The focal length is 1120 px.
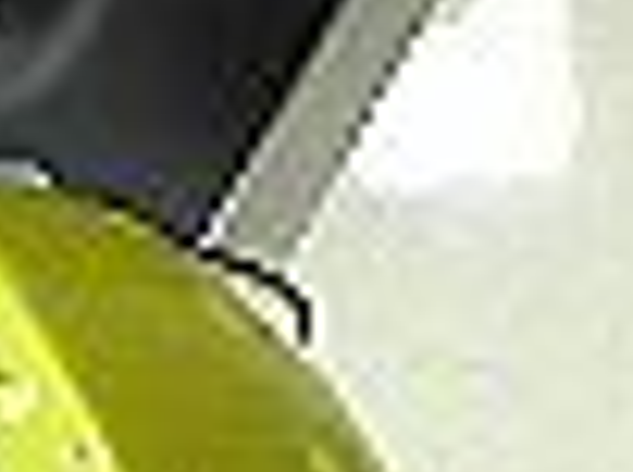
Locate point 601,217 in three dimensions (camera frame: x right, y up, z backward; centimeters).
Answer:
(17.0, 0.9, -71.8)

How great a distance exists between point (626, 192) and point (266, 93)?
1.248ft

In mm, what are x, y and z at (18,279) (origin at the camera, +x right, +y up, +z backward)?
(-42, -6, -154)

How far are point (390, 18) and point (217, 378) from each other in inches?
12.96

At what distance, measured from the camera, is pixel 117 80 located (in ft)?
1.305

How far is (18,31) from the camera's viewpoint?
0.400 metres

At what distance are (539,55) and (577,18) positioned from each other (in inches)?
1.11

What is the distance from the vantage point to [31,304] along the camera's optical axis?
0.150m

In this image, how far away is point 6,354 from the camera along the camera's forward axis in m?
0.200

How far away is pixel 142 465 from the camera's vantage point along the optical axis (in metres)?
0.137

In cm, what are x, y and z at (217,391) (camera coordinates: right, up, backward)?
(-1.4, -2.2, -15.7)

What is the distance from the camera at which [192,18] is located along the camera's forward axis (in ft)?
1.283

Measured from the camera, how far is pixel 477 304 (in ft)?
2.433

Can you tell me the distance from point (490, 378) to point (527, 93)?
0.604ft

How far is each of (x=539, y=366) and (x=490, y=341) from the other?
0.035m

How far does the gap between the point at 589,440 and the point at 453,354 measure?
0.342 ft

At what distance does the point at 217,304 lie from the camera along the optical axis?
0.178m

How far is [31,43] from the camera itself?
0.401 metres

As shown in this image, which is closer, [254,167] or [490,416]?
[254,167]
